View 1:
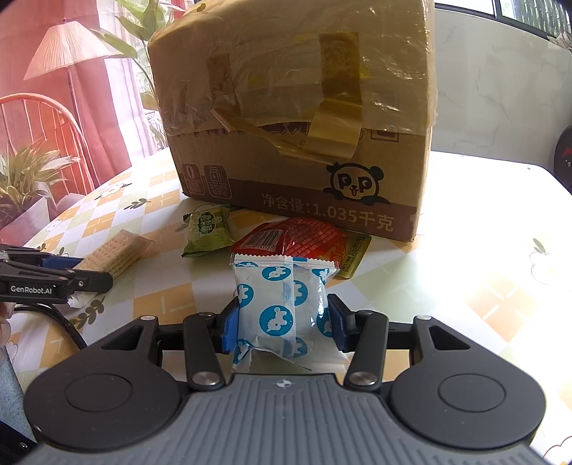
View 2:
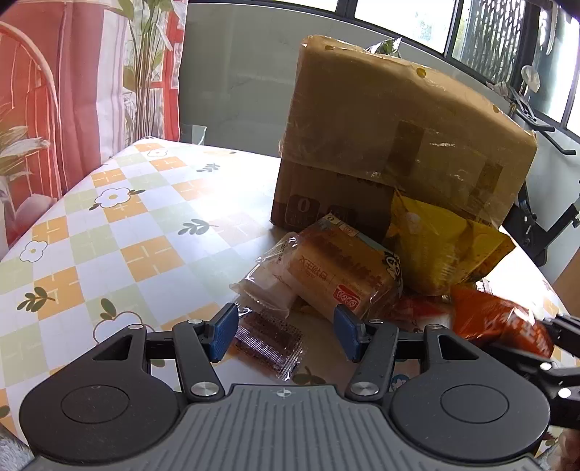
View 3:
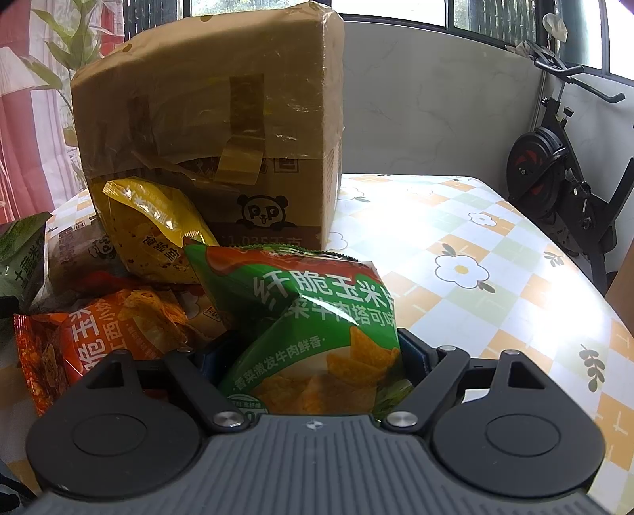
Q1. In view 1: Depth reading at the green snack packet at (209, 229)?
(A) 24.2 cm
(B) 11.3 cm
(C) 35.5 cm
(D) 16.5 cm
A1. (A)

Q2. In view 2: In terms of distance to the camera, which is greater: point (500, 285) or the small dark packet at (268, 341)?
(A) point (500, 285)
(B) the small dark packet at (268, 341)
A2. (A)

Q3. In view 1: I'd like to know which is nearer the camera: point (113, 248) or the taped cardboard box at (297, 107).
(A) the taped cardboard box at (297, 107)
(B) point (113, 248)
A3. (A)

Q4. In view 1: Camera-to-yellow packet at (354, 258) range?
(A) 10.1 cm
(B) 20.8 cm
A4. (B)

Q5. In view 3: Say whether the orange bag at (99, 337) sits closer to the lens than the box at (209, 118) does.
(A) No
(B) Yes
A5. (B)

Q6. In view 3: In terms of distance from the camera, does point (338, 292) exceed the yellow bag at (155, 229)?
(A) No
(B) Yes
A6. (A)

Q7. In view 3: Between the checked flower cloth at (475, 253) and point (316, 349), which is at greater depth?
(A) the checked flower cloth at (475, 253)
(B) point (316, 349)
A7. (A)

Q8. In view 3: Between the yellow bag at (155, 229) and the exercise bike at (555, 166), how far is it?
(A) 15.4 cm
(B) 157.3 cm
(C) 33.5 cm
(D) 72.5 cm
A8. (B)

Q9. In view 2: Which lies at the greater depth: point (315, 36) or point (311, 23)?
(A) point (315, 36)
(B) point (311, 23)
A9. (B)

